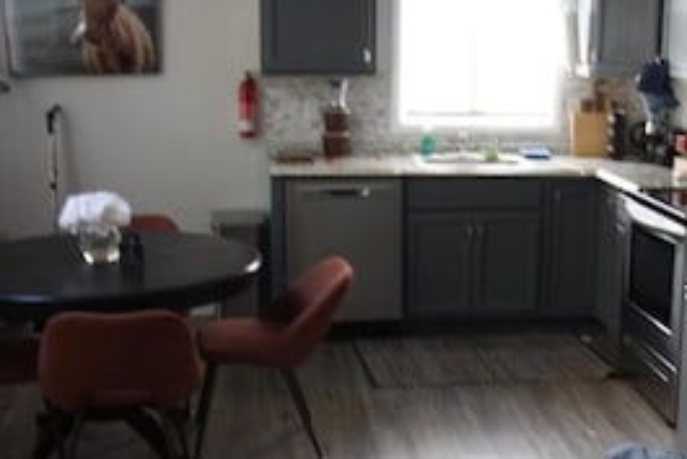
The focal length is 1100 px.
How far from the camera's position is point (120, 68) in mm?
5984

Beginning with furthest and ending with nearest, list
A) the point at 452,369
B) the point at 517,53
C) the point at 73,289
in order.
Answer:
the point at 517,53
the point at 452,369
the point at 73,289

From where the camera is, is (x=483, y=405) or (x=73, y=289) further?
(x=483, y=405)

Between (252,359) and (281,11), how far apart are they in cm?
243

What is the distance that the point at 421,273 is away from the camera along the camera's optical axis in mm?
5808

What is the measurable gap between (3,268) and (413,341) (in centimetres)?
250

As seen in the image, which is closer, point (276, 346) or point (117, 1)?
point (276, 346)

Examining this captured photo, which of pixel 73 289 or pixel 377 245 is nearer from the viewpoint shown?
pixel 73 289

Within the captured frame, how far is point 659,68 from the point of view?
18.2ft

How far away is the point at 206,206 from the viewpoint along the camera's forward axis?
6.21 m

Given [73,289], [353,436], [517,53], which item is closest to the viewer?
[73,289]

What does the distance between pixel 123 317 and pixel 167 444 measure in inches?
23.2

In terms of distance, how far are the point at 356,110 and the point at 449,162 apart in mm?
644

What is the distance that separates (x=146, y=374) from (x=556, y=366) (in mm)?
2498

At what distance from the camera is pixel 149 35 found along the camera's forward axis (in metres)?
5.97

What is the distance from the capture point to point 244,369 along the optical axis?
5303mm

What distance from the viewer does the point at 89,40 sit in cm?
594

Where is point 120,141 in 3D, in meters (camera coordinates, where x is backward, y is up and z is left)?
(-6.10, 0.48, 1.21)

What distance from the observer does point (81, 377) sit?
11.6ft

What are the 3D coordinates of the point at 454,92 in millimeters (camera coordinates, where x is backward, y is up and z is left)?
(-6422, 807, -659)

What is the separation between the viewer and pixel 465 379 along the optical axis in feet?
17.1

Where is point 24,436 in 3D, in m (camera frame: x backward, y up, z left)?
(-4.47, -0.83, 1.27)

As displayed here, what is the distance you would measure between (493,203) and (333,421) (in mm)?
1690
